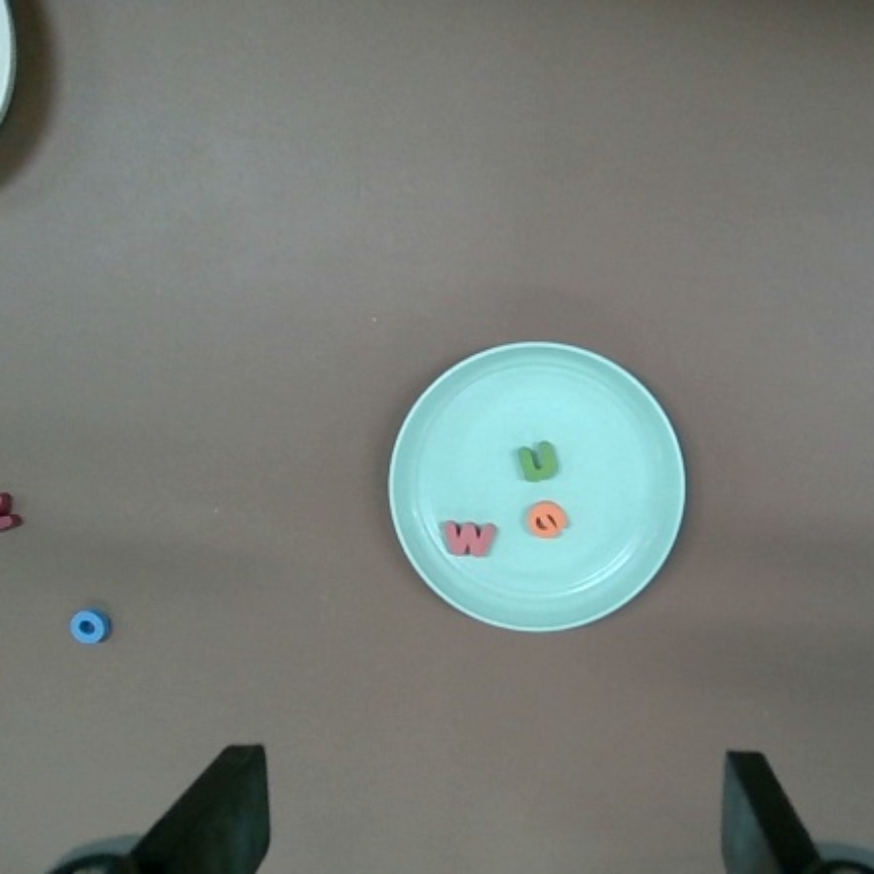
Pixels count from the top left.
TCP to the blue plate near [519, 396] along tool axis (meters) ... 0.378
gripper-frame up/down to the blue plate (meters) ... 0.077 up
